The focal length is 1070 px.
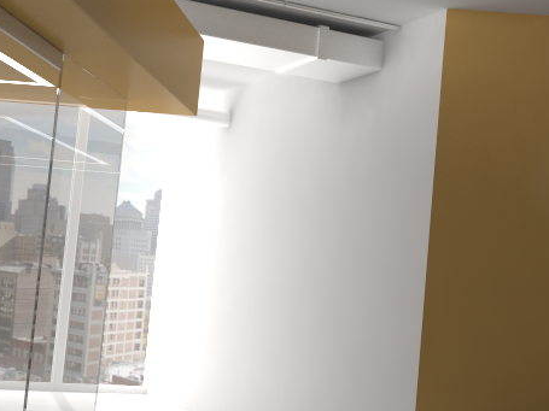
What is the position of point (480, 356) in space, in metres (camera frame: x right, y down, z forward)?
(1.85, 1.35, 9.48)

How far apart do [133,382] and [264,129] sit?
534cm

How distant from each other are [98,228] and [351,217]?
3.28 metres

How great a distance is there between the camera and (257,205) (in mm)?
13482

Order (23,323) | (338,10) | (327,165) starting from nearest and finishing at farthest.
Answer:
(23,323) → (338,10) → (327,165)

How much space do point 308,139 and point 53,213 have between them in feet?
17.1

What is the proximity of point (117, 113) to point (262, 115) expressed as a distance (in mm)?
4899

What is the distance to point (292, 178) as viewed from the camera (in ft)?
41.3

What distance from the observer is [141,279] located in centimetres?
1690

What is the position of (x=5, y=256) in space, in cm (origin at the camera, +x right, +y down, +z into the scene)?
(-166, 31, 673)

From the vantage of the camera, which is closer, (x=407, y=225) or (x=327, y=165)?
(x=407, y=225)

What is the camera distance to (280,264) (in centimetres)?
1262

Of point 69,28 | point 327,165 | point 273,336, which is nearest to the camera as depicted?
point 69,28

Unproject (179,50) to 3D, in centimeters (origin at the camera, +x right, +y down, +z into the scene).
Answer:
(-77, -127, 877)

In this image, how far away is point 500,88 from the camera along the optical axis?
9.67 meters

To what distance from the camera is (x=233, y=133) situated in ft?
47.8

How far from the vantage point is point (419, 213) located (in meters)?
9.82

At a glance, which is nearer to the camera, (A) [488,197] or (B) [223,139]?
(A) [488,197]

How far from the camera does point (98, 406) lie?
581 inches

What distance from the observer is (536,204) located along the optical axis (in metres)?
9.54

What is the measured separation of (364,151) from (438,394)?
2.75m

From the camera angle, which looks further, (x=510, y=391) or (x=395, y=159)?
(x=395, y=159)

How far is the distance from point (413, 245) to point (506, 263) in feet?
2.88
